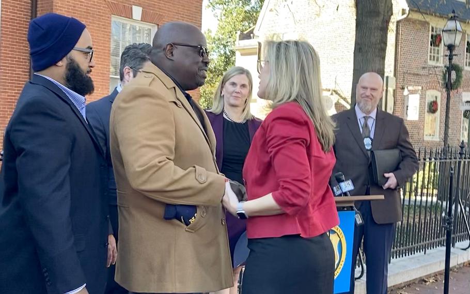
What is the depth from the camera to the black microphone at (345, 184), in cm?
405.1
